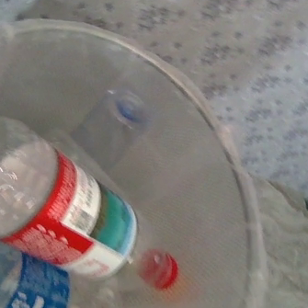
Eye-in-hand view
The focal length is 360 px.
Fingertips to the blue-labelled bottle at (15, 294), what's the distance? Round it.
About 7 in.

